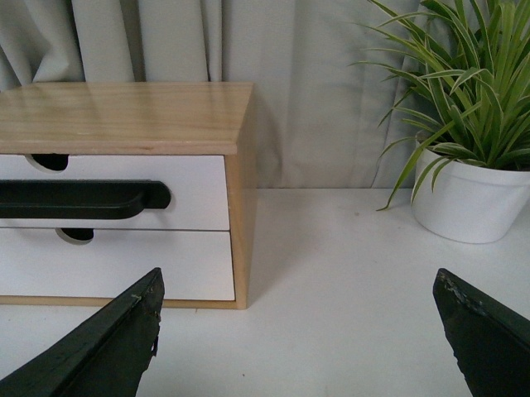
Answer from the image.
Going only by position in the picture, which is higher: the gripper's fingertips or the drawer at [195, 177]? the drawer at [195, 177]
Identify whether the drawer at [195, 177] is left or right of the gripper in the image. left
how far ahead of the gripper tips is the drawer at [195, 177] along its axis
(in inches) 7.5 in
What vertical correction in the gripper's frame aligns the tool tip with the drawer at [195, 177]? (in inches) down: 2.3 in
